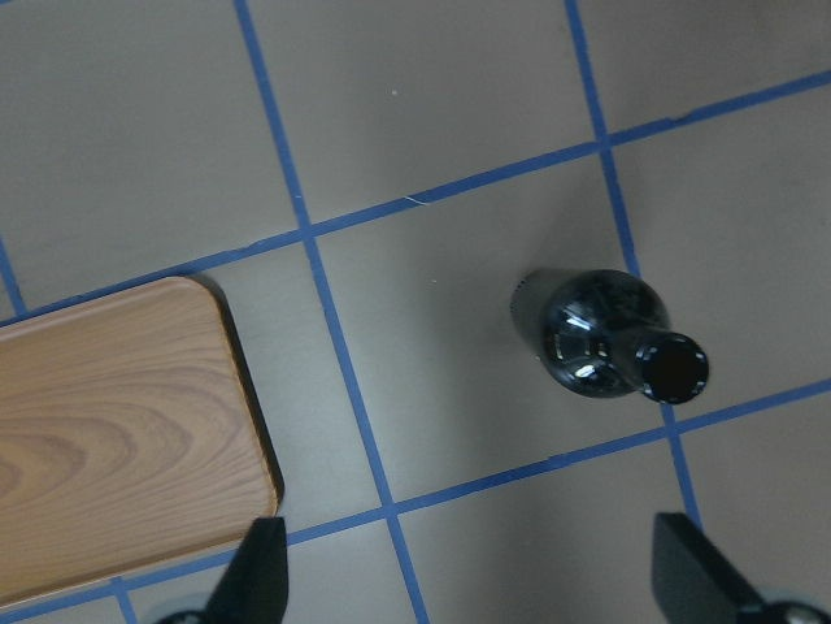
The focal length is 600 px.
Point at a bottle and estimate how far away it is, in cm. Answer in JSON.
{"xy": [595, 325], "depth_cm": 30.7}
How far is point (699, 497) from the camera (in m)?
0.50
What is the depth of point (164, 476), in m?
0.51
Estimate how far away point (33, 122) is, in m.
0.48
